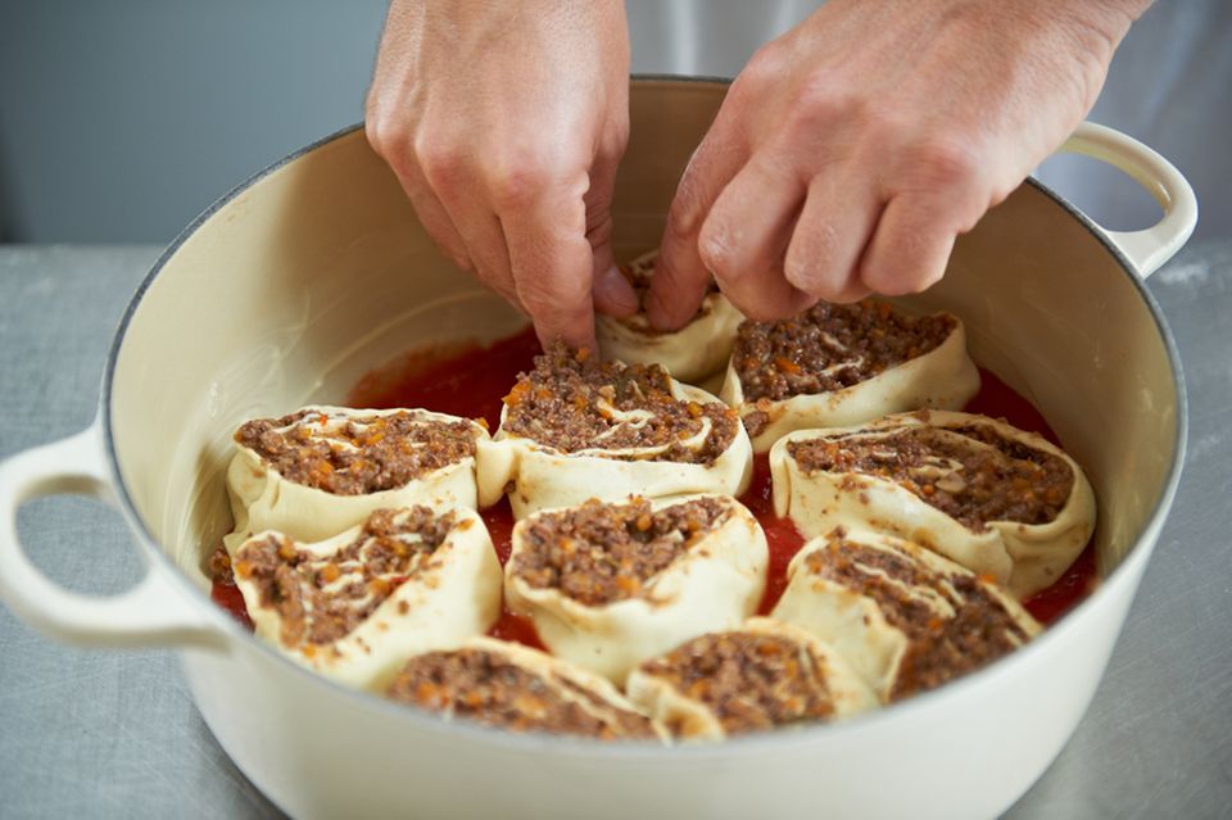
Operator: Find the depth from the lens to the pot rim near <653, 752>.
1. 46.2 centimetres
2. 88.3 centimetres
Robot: 1
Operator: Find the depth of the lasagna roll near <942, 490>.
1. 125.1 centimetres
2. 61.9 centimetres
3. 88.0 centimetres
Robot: 2
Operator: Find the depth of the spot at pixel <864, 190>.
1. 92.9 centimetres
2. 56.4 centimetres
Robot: 2
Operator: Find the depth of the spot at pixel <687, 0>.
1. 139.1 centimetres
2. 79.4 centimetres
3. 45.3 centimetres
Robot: 2
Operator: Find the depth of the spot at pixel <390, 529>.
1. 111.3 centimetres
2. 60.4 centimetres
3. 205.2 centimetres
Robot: 2
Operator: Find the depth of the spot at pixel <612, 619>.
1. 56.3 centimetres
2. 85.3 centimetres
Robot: 1
